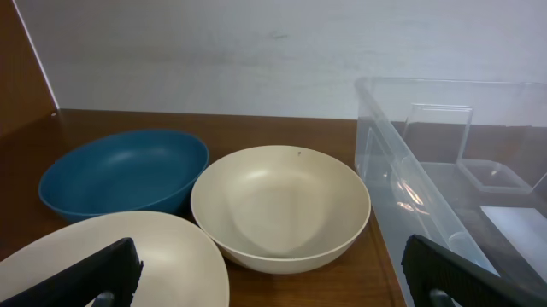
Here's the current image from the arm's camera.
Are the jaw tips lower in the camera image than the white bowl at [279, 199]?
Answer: Yes.
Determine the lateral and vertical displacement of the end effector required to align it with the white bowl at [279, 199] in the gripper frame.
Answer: Shift 0.3 in right and 5.8 in down.
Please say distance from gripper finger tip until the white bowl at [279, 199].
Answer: Around 11.0 in to the white bowl at [279, 199].
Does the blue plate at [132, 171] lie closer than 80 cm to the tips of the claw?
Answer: yes
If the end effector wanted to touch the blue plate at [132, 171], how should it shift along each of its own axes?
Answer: The gripper should go 8.7 in left, 5.5 in down and 11.8 in forward.
